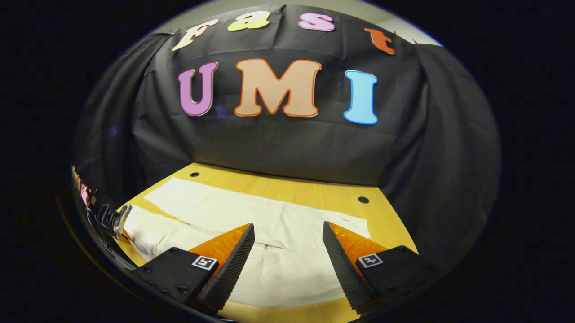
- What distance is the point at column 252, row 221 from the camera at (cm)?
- The depth of the point at column 252, row 221 is 40.2 cm.
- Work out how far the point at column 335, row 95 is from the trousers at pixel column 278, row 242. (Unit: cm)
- A string stretched from the point at column 335, row 95 to the trousers at pixel column 278, row 242 would measure 59.9 cm.
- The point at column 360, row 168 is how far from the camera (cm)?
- Along the camera's viewing axis, the point at column 360, row 168 is 60.6 cm out.
